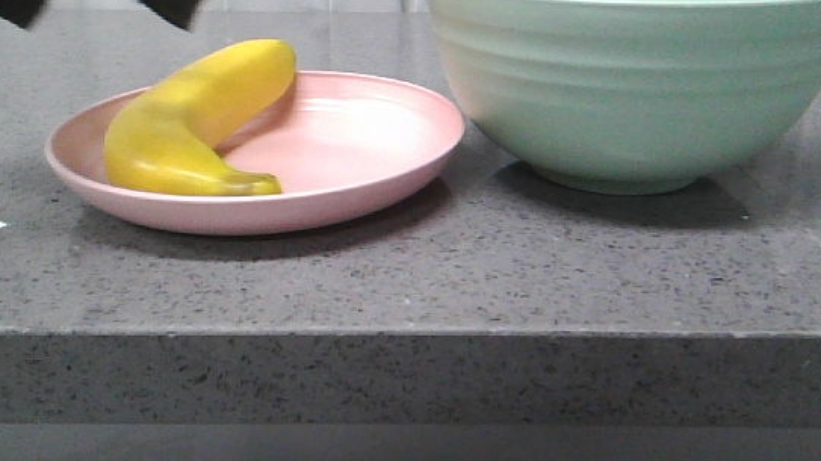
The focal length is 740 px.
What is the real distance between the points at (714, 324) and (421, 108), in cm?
22.0
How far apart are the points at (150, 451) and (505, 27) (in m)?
0.218
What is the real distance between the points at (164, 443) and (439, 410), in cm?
11.4
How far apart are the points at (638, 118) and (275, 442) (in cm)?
19.1
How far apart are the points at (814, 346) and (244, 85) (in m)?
0.291
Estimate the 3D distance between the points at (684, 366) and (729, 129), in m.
0.102
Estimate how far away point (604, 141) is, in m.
0.301
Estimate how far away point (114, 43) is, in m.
0.862
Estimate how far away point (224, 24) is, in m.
0.846
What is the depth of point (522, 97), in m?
0.304
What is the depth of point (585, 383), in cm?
25.8
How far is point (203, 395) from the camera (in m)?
0.261
